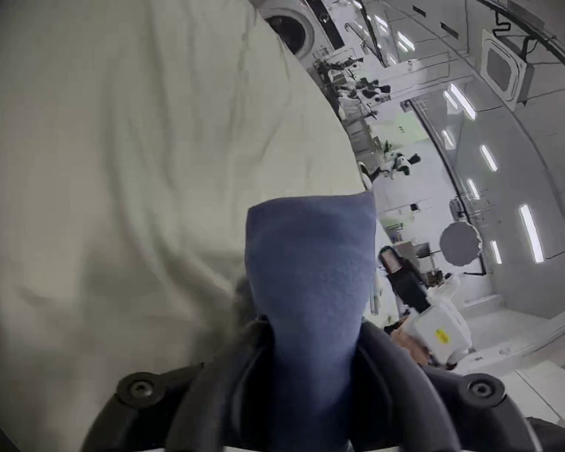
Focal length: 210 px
Q1. What is the distance between the camera and the spot at pixel (x=198, y=295)? Measure in centimetres. Roughly is fine.
A1. Roughly 16 centimetres

Q2. How far are the spot at pixel (x=198, y=295) and the spot at pixel (x=410, y=76) from each other? Measure in centimetres. Roughly is fine.
A2. Roughly 770 centimetres

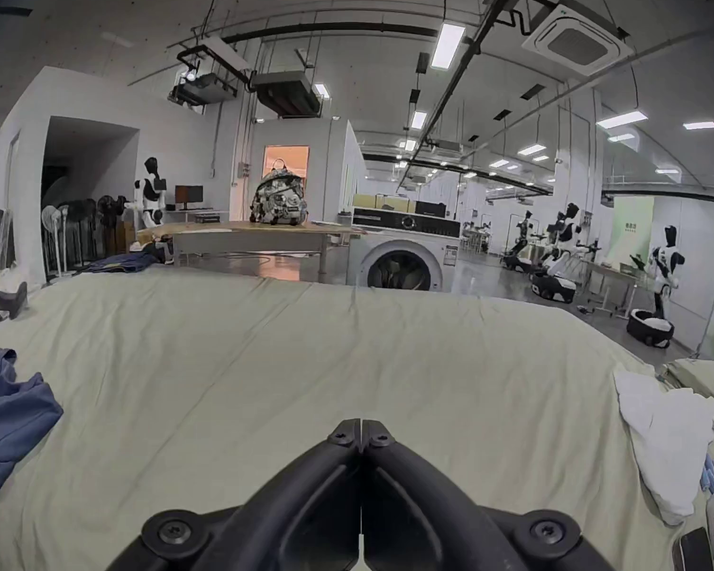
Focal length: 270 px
Q3. What is the distance between the camera and the spot at pixel (x=415, y=78)? Measure in centimetres. Roughly is fine.
A3. Roughly 604 centimetres

Q4. How far are the spot at pixel (x=415, y=78) and the spot at pixel (x=259, y=375) from each other? Measure in centimetres. Roughly is fine.
A4. Roughly 841 centimetres

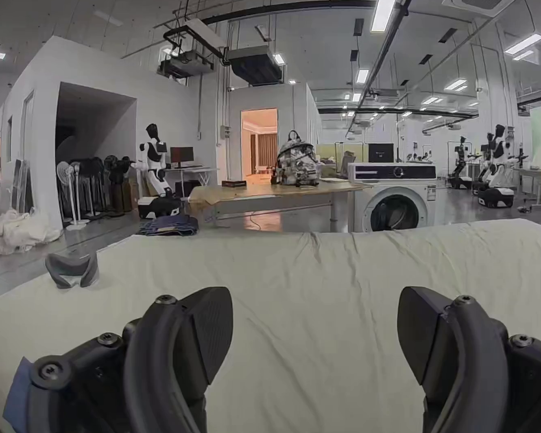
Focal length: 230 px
Q5. What is the distance between the camera and the spot at pixel (x=305, y=166)? Measure in centimetres. Roughly is fine.
A5. Roughly 131 centimetres

Q6. How far are the spot at pixel (x=167, y=163) and the spot at pixel (x=236, y=115) from each other? Measure in centimetres. Roughly is fine.
A6. Roughly 253 centimetres

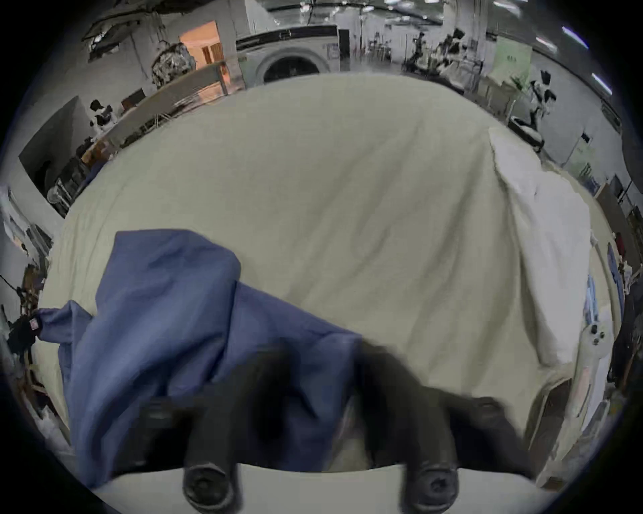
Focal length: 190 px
Q7. What is the distance between the camera and the spot at pixel (x=397, y=326)? Measure in centimetres. Roughly is fine.
A7. Roughly 11 centimetres

Q8. How far are the spot at pixel (x=350, y=141) and the spot at pixel (x=419, y=163) from each other? Measure in centimetres. Roughly is fine.
A8. Roughly 9 centimetres

